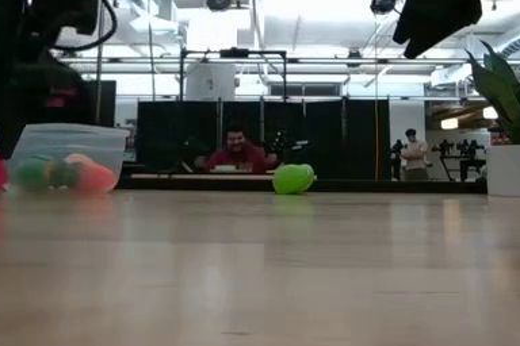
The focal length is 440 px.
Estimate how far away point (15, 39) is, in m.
0.467
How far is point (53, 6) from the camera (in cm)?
47.9
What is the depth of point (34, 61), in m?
0.423
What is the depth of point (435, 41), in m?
0.474
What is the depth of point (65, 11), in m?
0.486
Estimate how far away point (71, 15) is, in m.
0.492
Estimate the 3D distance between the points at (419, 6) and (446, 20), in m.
0.078
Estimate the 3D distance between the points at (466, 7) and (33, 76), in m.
0.473
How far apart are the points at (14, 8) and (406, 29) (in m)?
0.401
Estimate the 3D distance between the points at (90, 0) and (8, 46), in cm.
9.7
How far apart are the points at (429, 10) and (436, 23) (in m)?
0.077
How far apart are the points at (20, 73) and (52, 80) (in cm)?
2.7
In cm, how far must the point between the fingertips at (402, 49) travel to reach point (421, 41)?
3.6
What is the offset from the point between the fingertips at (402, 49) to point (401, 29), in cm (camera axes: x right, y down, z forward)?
-1.2, -1.4, -3.3
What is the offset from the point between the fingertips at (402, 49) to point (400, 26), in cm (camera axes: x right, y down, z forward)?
-1.3, -1.7, -3.2
